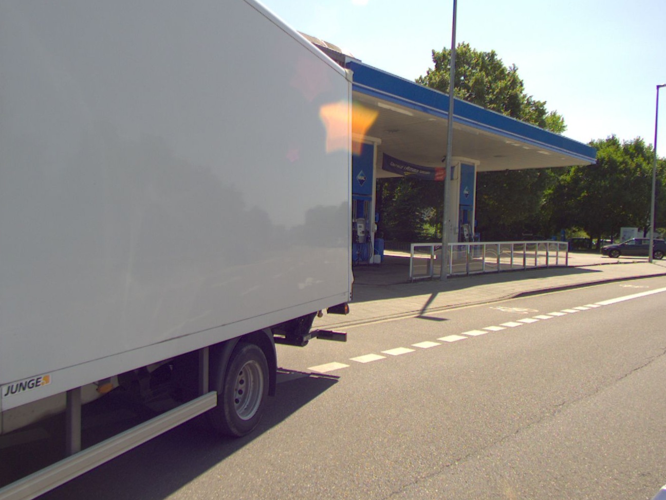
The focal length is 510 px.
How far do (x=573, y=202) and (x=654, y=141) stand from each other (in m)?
10.2

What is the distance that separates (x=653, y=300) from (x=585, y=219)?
43.4 metres

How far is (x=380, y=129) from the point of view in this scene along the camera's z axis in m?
17.9

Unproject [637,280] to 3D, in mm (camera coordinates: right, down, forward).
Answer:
(10781, 1022, 19812)

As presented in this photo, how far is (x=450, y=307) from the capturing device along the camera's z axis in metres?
11.5

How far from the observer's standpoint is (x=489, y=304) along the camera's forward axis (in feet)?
40.0

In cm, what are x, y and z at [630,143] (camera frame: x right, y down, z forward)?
(2933, -1030, 5470)

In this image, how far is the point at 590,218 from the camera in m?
54.7

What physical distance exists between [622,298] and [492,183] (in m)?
27.1

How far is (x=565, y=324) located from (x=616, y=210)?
5314cm

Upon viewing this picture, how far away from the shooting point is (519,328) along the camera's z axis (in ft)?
29.8

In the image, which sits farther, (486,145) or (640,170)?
(640,170)

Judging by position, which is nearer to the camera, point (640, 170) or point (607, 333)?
point (607, 333)

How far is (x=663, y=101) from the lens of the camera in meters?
32.6

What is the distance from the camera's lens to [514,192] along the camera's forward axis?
40.6 m

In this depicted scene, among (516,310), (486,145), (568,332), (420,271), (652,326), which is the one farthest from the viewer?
(486,145)

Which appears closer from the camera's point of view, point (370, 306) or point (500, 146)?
point (370, 306)

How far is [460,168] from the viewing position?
78.5 feet

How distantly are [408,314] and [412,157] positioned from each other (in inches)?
617

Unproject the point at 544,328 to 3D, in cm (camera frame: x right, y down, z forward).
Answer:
(350, 127, 912)

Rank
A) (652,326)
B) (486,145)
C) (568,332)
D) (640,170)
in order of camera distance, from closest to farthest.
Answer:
(568,332) → (652,326) → (486,145) → (640,170)

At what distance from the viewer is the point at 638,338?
843 centimetres

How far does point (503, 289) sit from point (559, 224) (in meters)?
50.3
